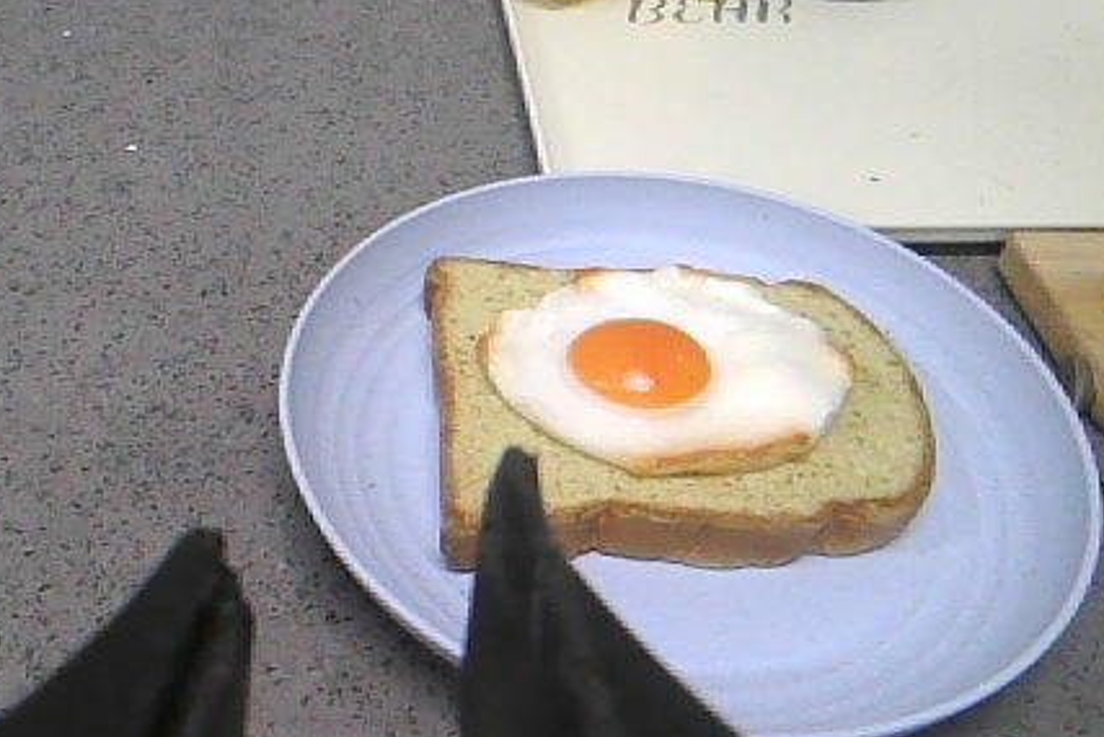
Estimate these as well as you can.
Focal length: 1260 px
the fried egg grip opening = 10.4 centimetres
farther item, the tray @ [965, 96] vs the plate @ [823, 652] = The tray
